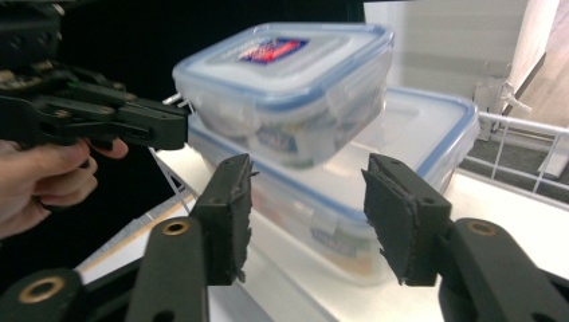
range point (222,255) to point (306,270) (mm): 122
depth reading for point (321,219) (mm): 153
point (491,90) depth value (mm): 1349
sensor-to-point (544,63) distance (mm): 1785
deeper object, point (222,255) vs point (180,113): point (180,113)
